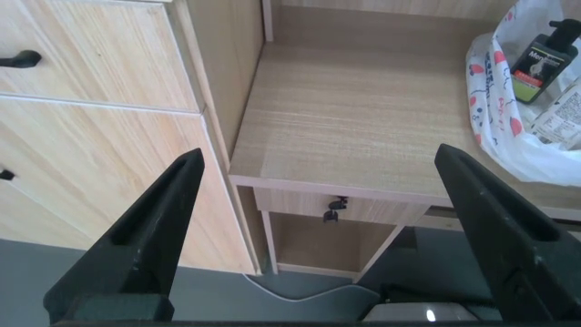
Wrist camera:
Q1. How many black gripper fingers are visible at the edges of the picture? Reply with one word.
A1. Two

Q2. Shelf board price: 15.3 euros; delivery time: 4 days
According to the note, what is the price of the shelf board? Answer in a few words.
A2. 15.3 euros

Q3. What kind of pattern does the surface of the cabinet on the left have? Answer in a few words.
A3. Light wood grain

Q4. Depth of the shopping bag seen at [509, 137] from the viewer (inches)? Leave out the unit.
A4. 15.9

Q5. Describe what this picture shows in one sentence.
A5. A gripper with two black fingers is in front of light wooden furniture with drawers and a shelf, where a white plastic bag with red markings and a dark bottle sit on the right.

